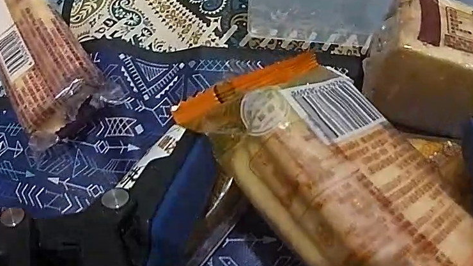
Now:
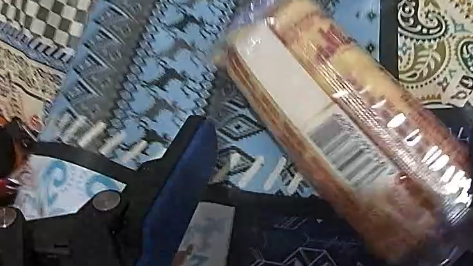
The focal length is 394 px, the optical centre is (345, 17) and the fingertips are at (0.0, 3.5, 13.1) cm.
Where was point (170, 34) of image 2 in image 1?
out of view
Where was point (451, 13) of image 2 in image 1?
out of view
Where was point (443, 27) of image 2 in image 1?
out of view
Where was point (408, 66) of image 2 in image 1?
[76, 12]
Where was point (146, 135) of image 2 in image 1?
out of view
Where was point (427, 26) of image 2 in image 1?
out of view
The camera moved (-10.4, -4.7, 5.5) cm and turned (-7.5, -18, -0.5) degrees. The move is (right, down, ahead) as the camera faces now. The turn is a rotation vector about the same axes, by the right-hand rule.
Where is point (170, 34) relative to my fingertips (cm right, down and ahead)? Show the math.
In image 1: out of view, so can't triangulate
Estimated depth ≈ 17.9 cm
Right of the camera ≈ -8.6 cm
Down from the camera ≈ 0.8 cm
Offset = (right, down, depth) - fingertips = (-8.6, 0.8, 17.9) - (0.0, 3.5, 13.1) = (-8.6, -2.7, 4.8) cm
Between the fingers? no
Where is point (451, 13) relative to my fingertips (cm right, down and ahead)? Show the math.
In image 1: out of view, so can't triangulate
Estimated depth ≈ 16.0 cm
Right of the camera = (x - centre x) × depth / focal length = (451 - 345) × 16.0 / 394 = 4.3 cm
Down from the camera = (y - centre y) × depth / focal length = (13 - 17) × 16.0 / 394 = -0.2 cm
Offset = (right, down, depth) - fingertips = (4.3, -0.2, 16.0) - (0.0, 3.5, 13.1) = (4.3, -3.7, 2.9) cm
Between the fingers? no
